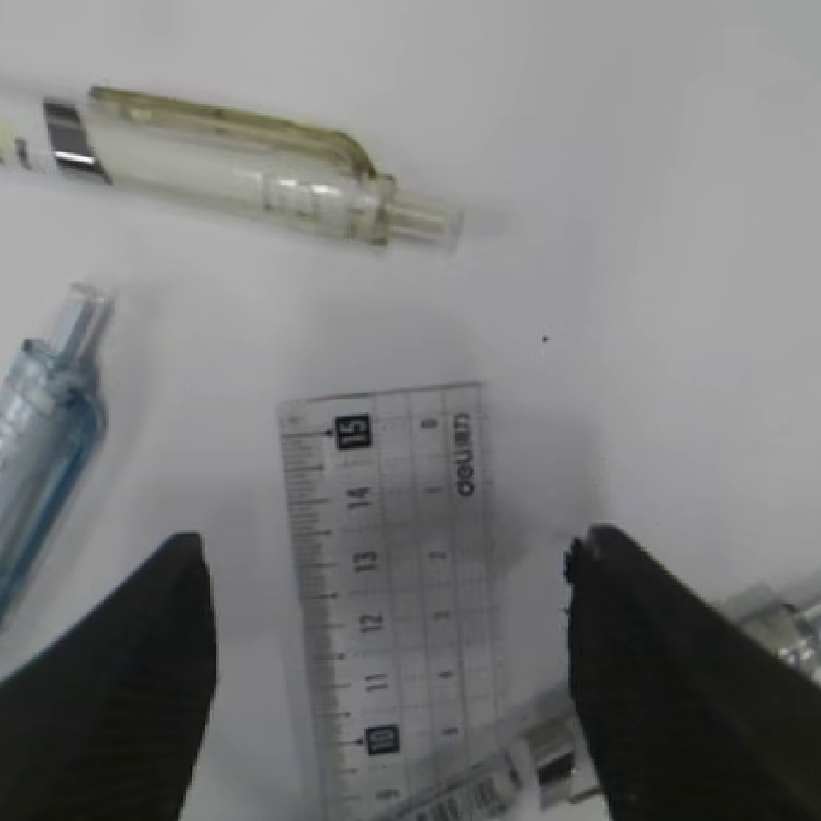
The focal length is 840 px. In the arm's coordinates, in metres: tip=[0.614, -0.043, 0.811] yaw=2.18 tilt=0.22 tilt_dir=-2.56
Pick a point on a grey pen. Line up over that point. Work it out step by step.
Grey pen: at (777, 621)
Where the gripper would land: (385, 536)
Error right in the picture ≈ 0.064 m
Error up in the picture ≈ -0.018 m
Picture right, in the arm's axes = (cos(yaw), sin(yaw)) = (cos(2.18), sin(2.18)) = (-0.572, 0.820)
Picture up, in the arm's axes = (-sin(yaw), cos(yaw)) = (-0.820, -0.572)
Move = error right * picture right + error up * picture up = 0.064 * (-0.572, 0.820) + (-0.018) * (-0.820, -0.572) = (-0.022, 0.063) m
New position = tip + move = (0.614, -0.043) + (-0.022, 0.063) = (0.592, 0.020) m
Distance to move = sqrt((-0.022)^2 + 0.063^2) = 0.067 m
Lined up before moving (within 0.02 m)? 0.067 >= 0.02, so no
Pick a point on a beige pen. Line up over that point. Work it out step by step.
Beige pen: at (240, 163)
Where the gripper would land: (385, 536)
Error right in the picture ≈ -0.021 m
Error up in the picture ≈ 0.055 m
Picture right, in the arm's axes = (cos(yaw), sin(yaw)) = (cos(2.18), sin(2.18)) = (-0.572, 0.820)
Picture up, in the arm's axes = (-sin(yaw), cos(yaw)) = (-0.820, -0.572)
Move = error right * picture right + error up * picture up = -0.021 * (-0.572, 0.820) + 0.055 * (-0.820, -0.572) = (-0.033, -0.049) m
New position = tip + move = (0.614, -0.043) + (-0.033, -0.049) = (0.581, -0.092) m
Distance to move = sqrt((-0.033)^2 + (-0.049)^2) = 0.059 m
Lined up before moving (within 0.02 m)? 0.059 >= 0.02, so no
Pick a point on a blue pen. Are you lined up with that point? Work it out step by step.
Blue pen: at (7, 496)
Where the gripper would land: (385, 536)
Error right in the picture ≈ -0.059 m
Error up in the picture ≈ 0.005 m
Picture right, in the arm's axes = (cos(yaw), sin(yaw)) = (cos(2.18), sin(2.18)) = (-0.572, 0.820)
Picture up, in the arm's axes = (-sin(yaw), cos(yaw)) = (-0.820, -0.572)
Move = error right * picture right + error up * picture up = -0.059 * (-0.572, 0.820) + 0.005 * (-0.820, -0.572) = (0.030, -0.051) m
New position = tip + move = (0.614, -0.043) + (0.030, -0.051) = (0.644, -0.094) m
Distance to move = sqrt(0.030^2 + (-0.051)^2) = 0.059 m
Lined up (within 0.02 m)? 0.059 >= 0.02, so no
